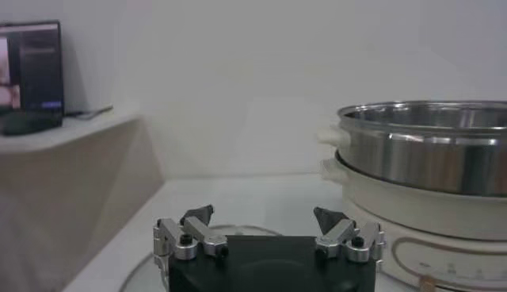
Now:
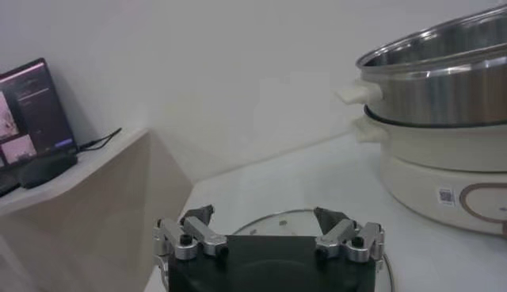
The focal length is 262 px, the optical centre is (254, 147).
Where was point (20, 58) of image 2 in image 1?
[37, 14]
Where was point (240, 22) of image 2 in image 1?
[252, 47]
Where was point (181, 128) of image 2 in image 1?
[169, 124]
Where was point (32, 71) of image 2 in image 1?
[44, 29]
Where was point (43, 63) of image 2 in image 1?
[57, 26]
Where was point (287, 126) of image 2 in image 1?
[268, 151]
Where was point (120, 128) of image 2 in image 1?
[112, 107]
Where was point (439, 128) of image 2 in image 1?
[388, 183]
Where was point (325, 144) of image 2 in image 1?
[297, 177]
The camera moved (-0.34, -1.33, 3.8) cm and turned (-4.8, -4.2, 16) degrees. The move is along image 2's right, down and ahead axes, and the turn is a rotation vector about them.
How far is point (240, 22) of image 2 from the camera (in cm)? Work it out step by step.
Same point in image 1: (252, 47)
Lens distortion: small
Corrected for the turn = (252, 47) rotated by (4.8, 4.2, -16) degrees = (240, 23)
Disparity in y = 23 − 22 = 1 px, too small to triangulate
Estimated depth ≈ 62.5 cm
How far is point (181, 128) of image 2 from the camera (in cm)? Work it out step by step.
Same point in image 1: (169, 124)
Lens distortion: small
Corrected for the turn = (169, 124) rotated by (4.8, 4.2, -16) degrees = (183, 124)
Disparity in y = 124 − 128 = -4 px, too small to triangulate
Estimated depth ≈ 72.3 cm
